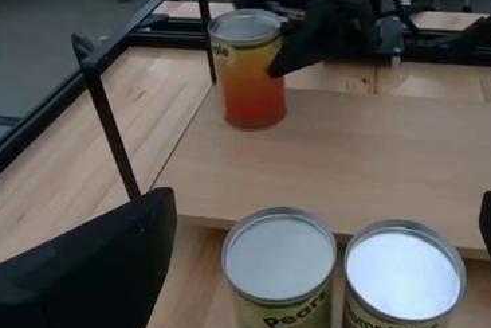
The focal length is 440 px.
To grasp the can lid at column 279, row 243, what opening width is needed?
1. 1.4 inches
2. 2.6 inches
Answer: 2. 2.6 inches
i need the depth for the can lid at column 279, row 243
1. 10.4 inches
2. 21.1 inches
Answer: 1. 10.4 inches
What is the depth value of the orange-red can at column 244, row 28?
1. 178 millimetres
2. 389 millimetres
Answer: 2. 389 millimetres
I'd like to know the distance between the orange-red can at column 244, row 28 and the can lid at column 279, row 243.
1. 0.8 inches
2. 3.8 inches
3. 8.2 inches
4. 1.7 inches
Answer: 3. 8.2 inches
